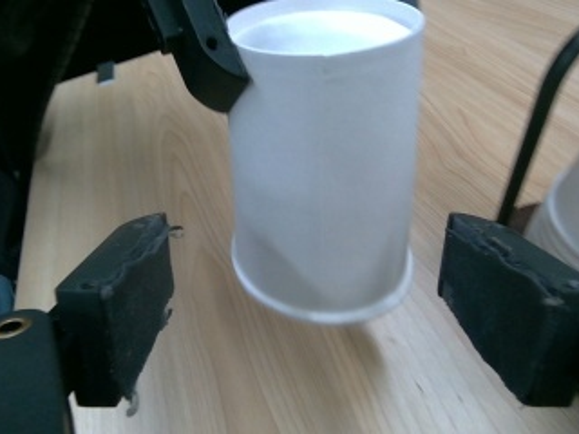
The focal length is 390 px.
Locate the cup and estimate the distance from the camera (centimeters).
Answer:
(326, 163), 11.5 centimeters

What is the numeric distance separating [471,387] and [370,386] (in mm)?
46

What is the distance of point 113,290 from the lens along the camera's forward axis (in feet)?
0.218

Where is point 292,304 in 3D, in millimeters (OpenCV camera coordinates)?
(1, 32, 145)

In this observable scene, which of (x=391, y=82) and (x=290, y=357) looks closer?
(x=391, y=82)

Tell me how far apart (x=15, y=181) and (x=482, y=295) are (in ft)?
1.270

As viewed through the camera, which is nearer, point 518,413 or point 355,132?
point 355,132

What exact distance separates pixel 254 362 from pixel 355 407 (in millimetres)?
55

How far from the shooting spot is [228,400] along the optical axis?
19.4 centimetres

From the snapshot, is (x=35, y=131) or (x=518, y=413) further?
(x=35, y=131)

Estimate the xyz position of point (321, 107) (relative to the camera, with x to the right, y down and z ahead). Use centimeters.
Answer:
(0.8, -2.9, 10.6)

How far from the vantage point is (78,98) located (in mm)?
421

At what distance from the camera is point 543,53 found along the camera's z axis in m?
0.353

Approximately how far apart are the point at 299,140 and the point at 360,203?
0.029m

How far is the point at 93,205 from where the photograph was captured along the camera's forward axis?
30.4 centimetres

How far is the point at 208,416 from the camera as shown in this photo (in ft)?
0.623

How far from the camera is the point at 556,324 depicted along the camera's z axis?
0.222 feet

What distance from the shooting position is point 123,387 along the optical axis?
0.232ft
